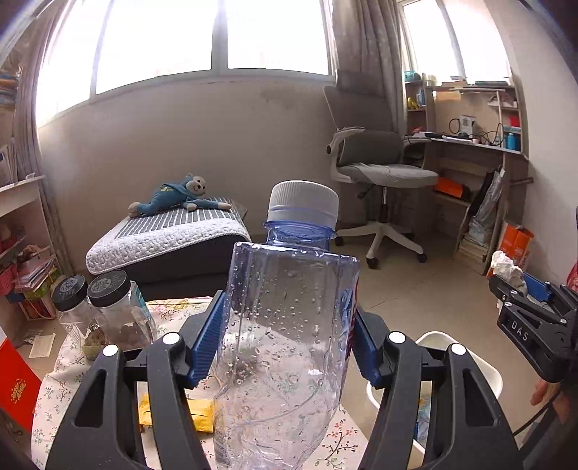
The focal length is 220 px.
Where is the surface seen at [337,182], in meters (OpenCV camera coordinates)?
(0.355, -0.379, 1.433)

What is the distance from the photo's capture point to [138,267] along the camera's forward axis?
558mm

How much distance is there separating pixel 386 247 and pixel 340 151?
2.100 feet

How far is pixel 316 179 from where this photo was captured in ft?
4.529

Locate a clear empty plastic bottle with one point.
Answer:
(285, 325)

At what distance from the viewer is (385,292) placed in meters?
0.893

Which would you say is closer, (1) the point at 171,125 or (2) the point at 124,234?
(2) the point at 124,234

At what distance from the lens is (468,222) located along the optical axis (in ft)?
3.176

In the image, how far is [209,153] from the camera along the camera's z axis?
109.6 cm

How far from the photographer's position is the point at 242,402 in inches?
2.98

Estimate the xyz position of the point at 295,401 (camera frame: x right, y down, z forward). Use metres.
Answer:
(0.005, 0.067, 0.074)

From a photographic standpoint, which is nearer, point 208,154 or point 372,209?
point 208,154

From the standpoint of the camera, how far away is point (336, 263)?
82 mm

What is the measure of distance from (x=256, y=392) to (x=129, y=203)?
4.211ft

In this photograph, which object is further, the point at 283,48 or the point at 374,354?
the point at 283,48

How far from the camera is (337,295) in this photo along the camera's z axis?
0.267ft

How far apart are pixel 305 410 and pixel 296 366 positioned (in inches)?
0.95

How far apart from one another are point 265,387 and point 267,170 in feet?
4.144
